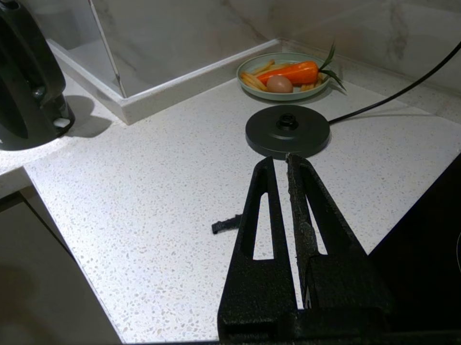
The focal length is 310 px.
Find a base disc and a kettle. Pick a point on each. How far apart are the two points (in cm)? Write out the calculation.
Base disc: at (287, 130), depth ≈ 50.7 cm
Kettle: at (5, 77), depth ≈ 46.6 cm
Difference across the image ≈ 43.7 cm
Depth difference = 50.7 - 46.6 = 4.1 cm
Straight-line distance = √(difference across the image² + depth difference²) = √(43.7² + 4.1²) = 43.9 cm
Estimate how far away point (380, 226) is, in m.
0.383
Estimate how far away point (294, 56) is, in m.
0.711
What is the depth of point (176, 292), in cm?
33.2
